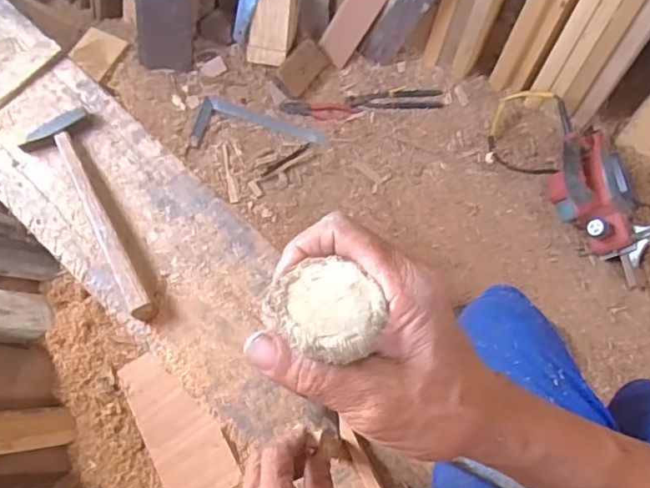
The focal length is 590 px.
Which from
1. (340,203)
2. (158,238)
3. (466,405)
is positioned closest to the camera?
(466,405)

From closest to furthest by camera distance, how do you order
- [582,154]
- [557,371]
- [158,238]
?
[557,371] → [158,238] → [582,154]

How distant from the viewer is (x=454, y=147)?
1.369m

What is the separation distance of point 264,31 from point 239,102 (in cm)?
16.4

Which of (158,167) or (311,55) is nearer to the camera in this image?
(158,167)

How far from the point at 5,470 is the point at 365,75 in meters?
1.087

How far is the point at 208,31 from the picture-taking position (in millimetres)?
1420

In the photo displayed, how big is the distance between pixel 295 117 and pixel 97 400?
0.762 meters

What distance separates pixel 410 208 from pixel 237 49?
1.813 feet

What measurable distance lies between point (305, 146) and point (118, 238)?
0.746m

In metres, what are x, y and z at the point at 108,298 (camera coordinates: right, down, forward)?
(-0.248, 0.065, 0.678)

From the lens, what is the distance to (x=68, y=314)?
1152 mm

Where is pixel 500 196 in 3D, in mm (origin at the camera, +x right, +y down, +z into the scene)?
(388, -101, 1297)

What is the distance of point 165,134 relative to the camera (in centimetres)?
136.7

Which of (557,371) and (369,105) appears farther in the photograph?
(369,105)

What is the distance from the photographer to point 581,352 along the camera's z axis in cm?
118.8

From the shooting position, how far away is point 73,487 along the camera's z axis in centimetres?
100.0

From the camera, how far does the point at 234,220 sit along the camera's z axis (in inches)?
27.19

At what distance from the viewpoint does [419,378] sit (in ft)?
0.817

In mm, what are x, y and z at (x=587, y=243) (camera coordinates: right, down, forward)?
(562, 1, 1240)

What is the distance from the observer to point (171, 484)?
99.8cm

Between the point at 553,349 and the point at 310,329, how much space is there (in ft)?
1.289

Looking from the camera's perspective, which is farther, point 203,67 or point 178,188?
point 203,67
